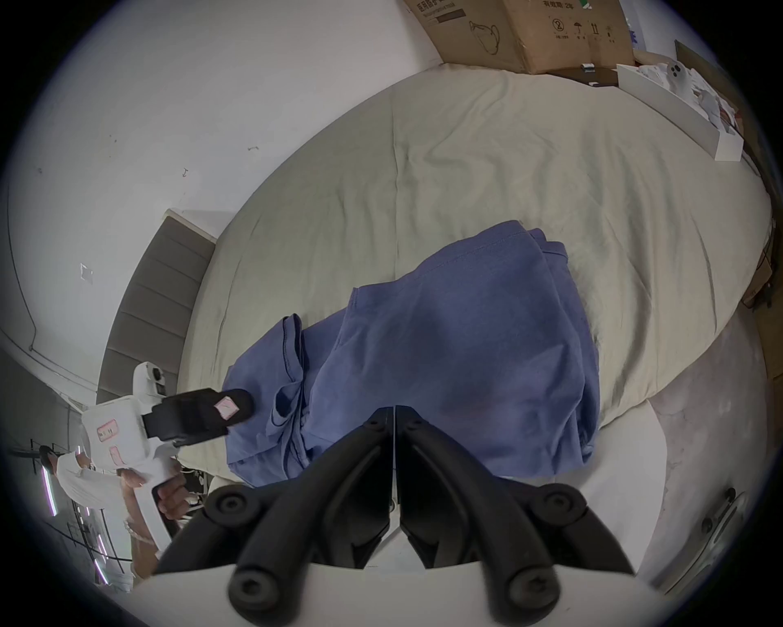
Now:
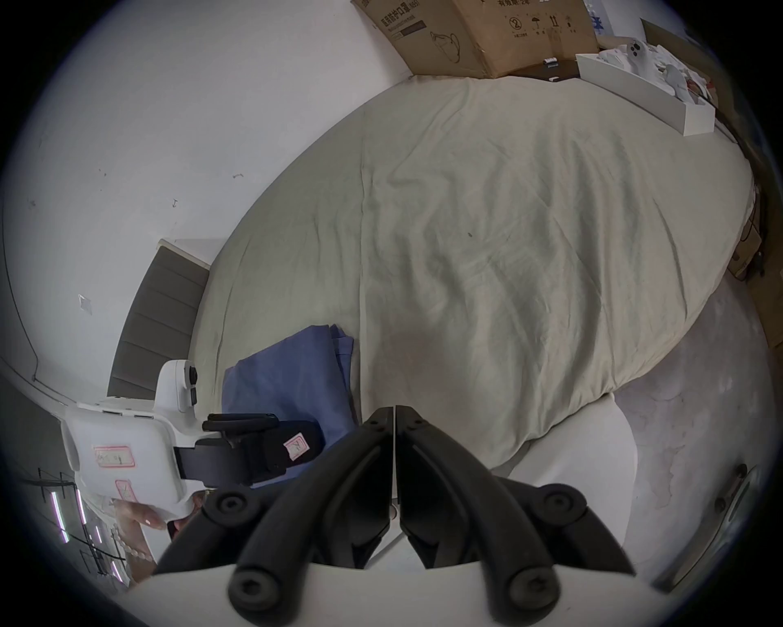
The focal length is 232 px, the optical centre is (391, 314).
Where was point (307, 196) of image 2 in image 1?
[329, 171]
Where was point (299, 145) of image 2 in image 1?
[321, 122]
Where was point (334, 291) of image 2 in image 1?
[363, 268]
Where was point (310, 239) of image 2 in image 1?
[333, 212]
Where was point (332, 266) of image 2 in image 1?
[360, 241]
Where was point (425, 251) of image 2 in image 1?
[472, 233]
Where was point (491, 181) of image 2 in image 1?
[540, 172]
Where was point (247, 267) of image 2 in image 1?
[258, 240]
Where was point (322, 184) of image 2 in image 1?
[347, 159]
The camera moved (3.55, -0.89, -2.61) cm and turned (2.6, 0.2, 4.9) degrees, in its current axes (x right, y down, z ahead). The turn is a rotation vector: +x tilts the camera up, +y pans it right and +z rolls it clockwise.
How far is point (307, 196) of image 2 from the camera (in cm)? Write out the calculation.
In image 1: (329, 171)
Lens distortion: too large to triangulate
Depth by eye ~ 49.6 cm
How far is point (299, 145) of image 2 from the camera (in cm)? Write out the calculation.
In image 1: (321, 122)
Lens distortion: too large to triangulate
Depth by eye ~ 81.7 cm
